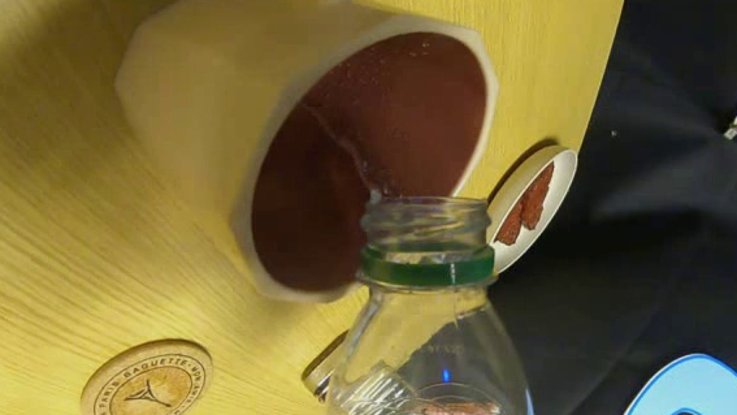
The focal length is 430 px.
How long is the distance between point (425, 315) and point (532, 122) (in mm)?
383

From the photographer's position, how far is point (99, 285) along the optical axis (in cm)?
15.5

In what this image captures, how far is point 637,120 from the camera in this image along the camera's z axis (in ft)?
2.725

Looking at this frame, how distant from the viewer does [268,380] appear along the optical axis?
0.314m

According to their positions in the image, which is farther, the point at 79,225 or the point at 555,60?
the point at 555,60

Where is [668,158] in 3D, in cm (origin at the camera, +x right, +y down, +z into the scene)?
(63.5, -15.5, 75.6)

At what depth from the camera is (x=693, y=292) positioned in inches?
22.71

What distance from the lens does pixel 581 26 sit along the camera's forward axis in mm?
355

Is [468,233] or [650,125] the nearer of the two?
[468,233]

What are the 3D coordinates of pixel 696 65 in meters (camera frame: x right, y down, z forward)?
(0.680, -0.405, 0.683)

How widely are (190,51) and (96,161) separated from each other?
0.084 meters

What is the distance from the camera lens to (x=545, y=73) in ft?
1.197

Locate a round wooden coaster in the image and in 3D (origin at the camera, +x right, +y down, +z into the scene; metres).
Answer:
(147, 387), at (-0.132, 0.108, 0.201)

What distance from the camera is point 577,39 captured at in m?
0.367

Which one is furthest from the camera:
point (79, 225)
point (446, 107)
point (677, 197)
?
point (677, 197)

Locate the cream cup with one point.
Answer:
(306, 146)

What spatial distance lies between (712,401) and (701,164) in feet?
1.898

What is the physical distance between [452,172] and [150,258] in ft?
0.449

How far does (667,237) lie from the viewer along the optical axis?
65.8 centimetres
